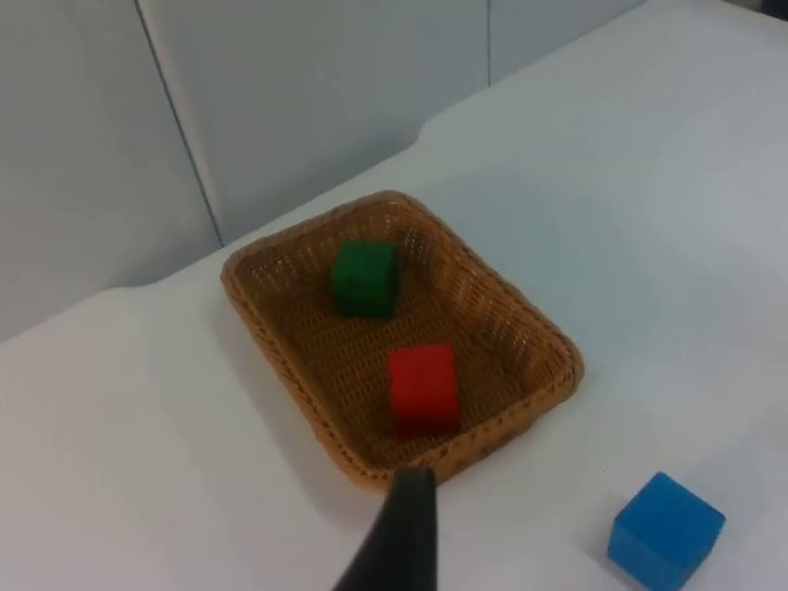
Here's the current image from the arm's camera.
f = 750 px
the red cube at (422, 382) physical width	1.8 inches
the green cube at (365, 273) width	2.4 inches
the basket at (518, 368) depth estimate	23.8 inches
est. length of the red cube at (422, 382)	2.6 inches
